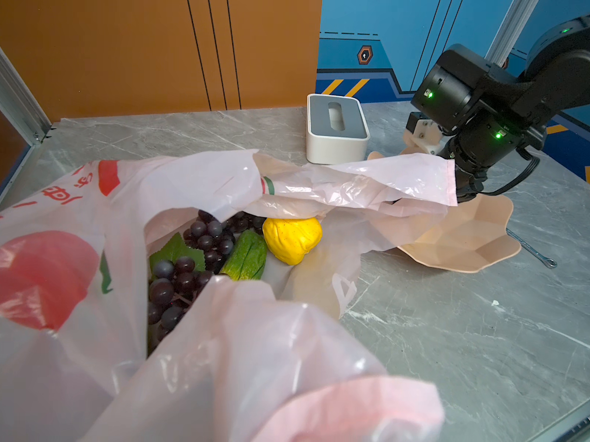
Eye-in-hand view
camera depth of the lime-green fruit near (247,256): 29.4 cm
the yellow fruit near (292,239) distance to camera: 30.6 cm
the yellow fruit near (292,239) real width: 6.9 cm
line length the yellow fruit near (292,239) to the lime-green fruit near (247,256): 5.7 cm
